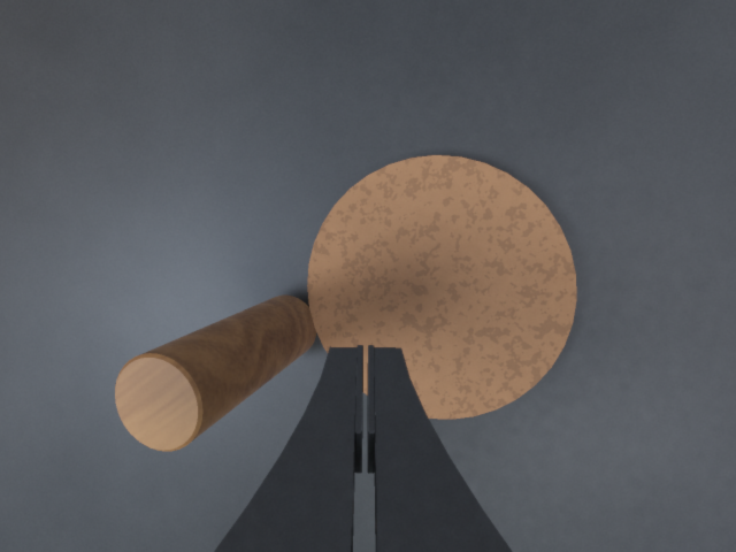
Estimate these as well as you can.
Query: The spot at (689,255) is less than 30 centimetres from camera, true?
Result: yep
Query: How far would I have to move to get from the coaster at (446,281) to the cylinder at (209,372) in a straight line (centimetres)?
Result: Close to 8.7 centimetres.
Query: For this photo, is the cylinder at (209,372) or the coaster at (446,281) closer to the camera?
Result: The cylinder is in front.
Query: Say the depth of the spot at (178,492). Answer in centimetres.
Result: Approximately 22.2 centimetres.
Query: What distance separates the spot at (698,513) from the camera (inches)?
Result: 6.6 inches.
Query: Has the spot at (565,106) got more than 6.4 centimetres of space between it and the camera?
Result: yep
